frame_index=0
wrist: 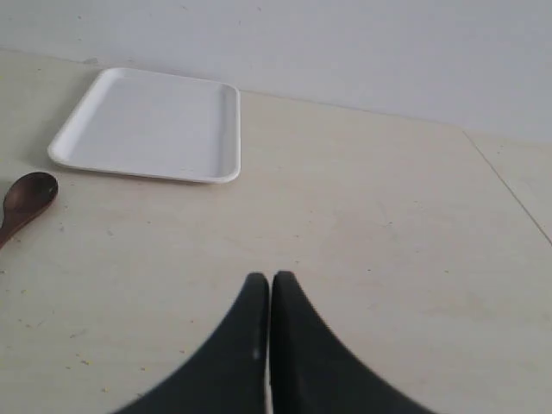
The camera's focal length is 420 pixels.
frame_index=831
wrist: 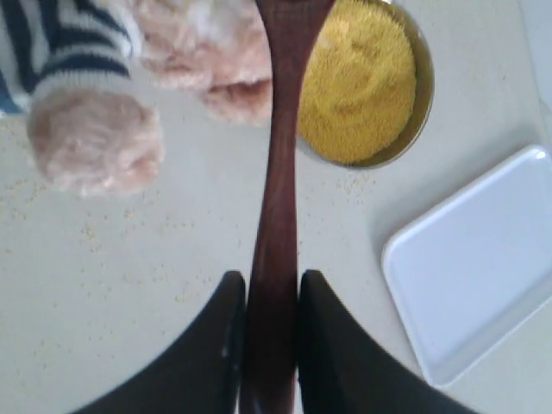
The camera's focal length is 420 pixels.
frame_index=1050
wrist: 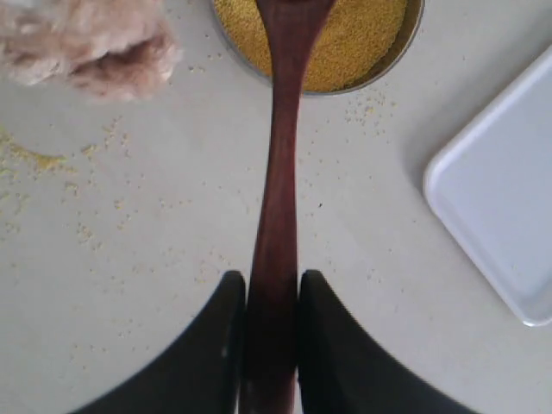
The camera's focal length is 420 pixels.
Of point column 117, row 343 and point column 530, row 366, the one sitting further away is point column 530, row 366.
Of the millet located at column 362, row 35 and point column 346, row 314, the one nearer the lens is point column 346, row 314.
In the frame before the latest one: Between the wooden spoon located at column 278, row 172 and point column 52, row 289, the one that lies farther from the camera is point column 52, row 289.
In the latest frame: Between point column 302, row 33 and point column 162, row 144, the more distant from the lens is point column 162, row 144.
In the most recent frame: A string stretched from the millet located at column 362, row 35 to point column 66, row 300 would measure 28 cm.
